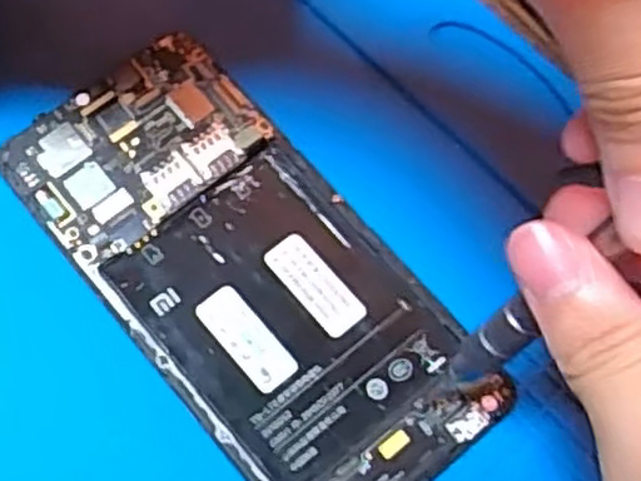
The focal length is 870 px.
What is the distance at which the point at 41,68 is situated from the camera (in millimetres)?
264

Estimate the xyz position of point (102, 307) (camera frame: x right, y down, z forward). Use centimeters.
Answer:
(-6.1, 1.8, 23.4)

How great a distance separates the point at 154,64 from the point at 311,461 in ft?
0.412

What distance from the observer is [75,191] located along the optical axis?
24.2 centimetres

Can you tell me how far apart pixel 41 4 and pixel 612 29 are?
0.631 feet

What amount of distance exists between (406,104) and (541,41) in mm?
54

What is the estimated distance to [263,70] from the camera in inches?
10.94

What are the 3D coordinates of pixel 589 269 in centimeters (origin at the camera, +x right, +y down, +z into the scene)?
(4.8, 0.6, 17.1)

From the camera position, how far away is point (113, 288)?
0.236 meters

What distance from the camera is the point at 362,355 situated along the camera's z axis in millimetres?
245

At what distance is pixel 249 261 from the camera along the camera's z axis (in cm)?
24.9

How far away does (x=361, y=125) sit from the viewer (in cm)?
27.7

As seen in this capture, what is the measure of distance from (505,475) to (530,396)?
23 mm

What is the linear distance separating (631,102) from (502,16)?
0.170 meters

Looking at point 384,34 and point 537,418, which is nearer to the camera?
point 537,418

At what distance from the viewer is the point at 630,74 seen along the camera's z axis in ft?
0.453

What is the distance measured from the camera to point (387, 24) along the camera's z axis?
0.290m

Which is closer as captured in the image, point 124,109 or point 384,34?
point 124,109

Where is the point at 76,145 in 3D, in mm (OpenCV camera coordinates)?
(-71, -28, 248)

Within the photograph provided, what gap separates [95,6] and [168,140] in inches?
2.19
